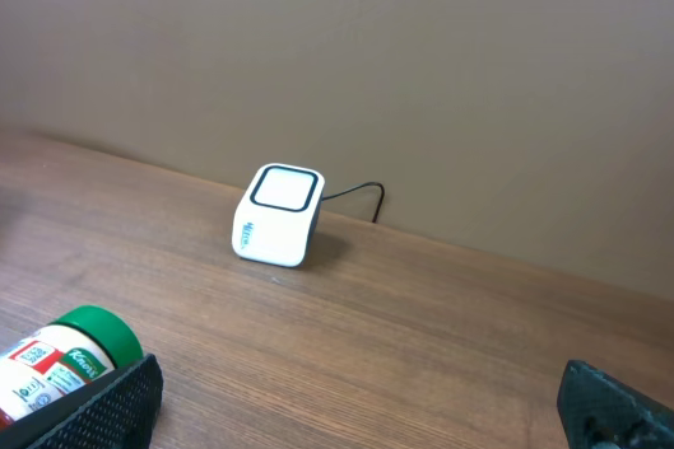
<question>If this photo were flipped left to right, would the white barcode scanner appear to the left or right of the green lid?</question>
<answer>left</answer>
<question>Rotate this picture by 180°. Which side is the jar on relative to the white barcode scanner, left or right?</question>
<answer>right</answer>
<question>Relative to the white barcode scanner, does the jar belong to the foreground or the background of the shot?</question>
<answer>the foreground</answer>
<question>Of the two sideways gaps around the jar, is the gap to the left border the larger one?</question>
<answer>no</answer>
